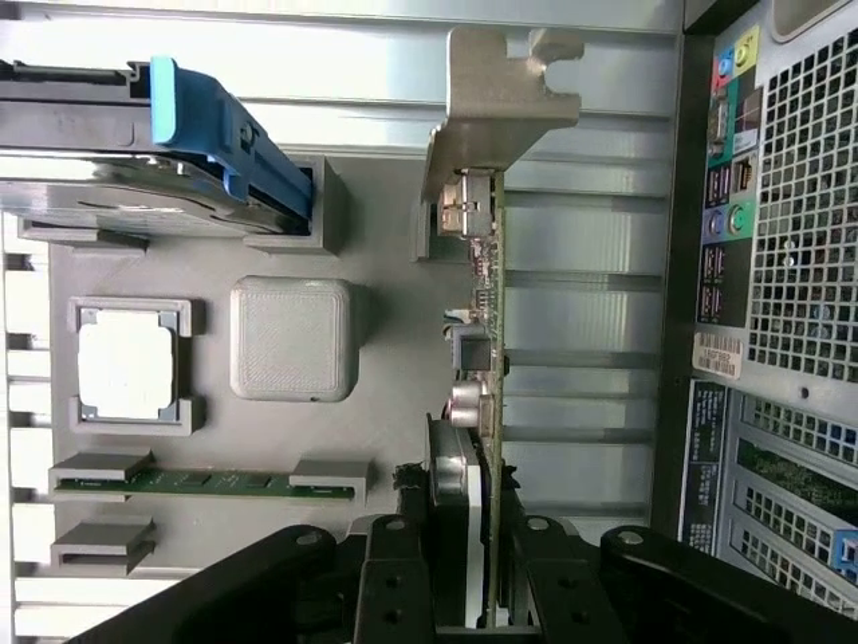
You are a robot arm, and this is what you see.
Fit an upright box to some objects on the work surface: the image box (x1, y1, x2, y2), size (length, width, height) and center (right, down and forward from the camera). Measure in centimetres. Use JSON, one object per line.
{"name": "gray plastic holder", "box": [51, 515, 156, 577], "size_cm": [3.9, 2.0, 2.4], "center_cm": [-15.6, 10.8, 25.1]}
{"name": "gray plastic holder", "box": [48, 445, 154, 503], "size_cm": [4.0, 1.9, 2.4], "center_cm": [-15.5, 7.1, 24.9]}
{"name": "gray plastic holder", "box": [290, 459, 371, 506], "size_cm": [3.6, 1.4, 2.6], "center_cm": [-4.6, 7.2, 25.3]}

